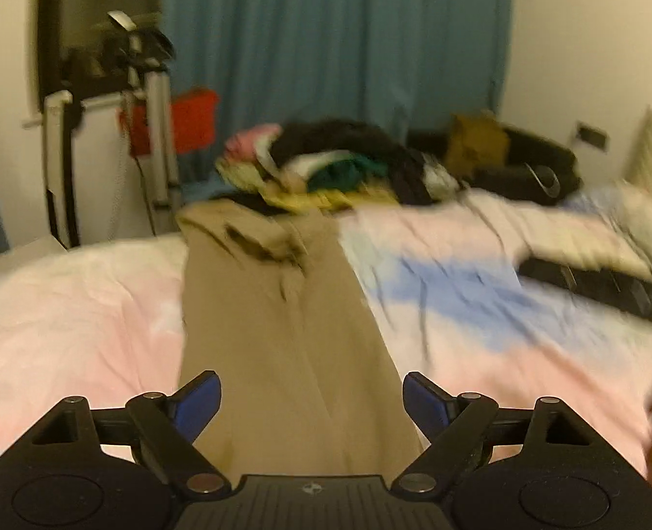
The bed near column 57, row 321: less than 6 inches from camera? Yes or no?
No

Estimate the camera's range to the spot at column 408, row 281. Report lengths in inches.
19.8

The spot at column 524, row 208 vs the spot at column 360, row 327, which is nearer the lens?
spot at column 360, row 327

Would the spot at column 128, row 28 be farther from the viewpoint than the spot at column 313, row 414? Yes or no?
Yes

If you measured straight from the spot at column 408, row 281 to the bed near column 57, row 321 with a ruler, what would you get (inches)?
18.7

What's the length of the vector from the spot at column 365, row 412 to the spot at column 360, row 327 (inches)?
4.4

